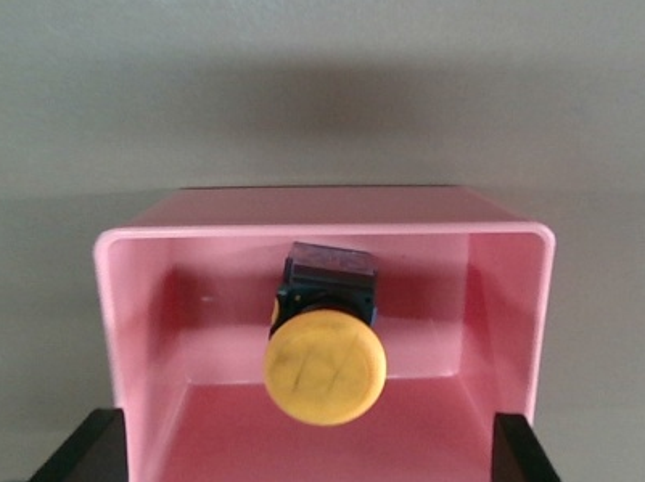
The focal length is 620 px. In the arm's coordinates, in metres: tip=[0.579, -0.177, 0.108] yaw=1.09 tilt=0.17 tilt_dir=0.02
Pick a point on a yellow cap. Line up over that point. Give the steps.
Yellow cap: at (325, 367)
Where the gripper would land: (312, 366)
Gap right in the image ≈ 0.005 m
Gap up in the image ≈ -0.001 m
Image right, in the arm's axes = (cos(yaw), sin(yaw)) = (cos(1.09), sin(1.09)) = (0.462, 0.887)
Image up, in the arm's axes = (-sin(yaw), cos(yaw)) = (-0.887, 0.462)
Move = gap right * image right + gap up * image up = 0.005 * (0.462, 0.887) + (-0.001) * (-0.887, 0.462) = (0.003, 0.004) m
New position = tip + move = (0.579, -0.177) + (0.003, 0.004) = (0.582, -0.173) m
Length of the move = sqrt(0.003^2 + 0.004^2) = 0.005 m
Already lined up (within 0.02 m)? 0.005 < 0.02, so yes
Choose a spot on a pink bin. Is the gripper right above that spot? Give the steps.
Pink bin: at (188, 275)
Where the gripper would land: (312, 366)
Gap right in the image ≈ -0.051 m
Gap up in the image ≈ 0.000 m
Image right, in the arm's axes = (cos(yaw), sin(yaw)) = (cos(1.09), sin(1.09)) = (0.462, 0.887)
Image up, in the arm's axes = (-sin(yaw), cos(yaw)) = (-0.887, 0.462)
Move = gap right * image right + gap up * image up = -0.051 * (0.462, 0.887) + 0.000 * (-0.887, 0.462) = (-0.024, -0.045) m
New position = tip + move = (0.579, -0.177) + (-0.024, -0.045) = (0.555, -0.222) m
Length of the move = sqrt((-0.024)^2 + (-0.045)^2) = 0.051 m
Lined up (within 0.02 m)? 0.051 >= 0.02, so no
